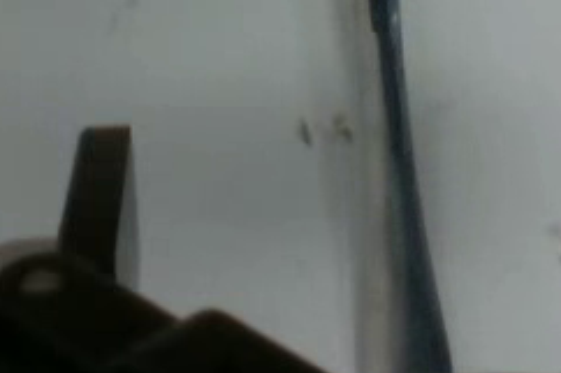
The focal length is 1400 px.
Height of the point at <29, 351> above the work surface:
0.226 metres
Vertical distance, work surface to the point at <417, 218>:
0.000 metres
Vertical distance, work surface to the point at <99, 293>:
0.221 metres
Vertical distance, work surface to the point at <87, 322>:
0.226 metres
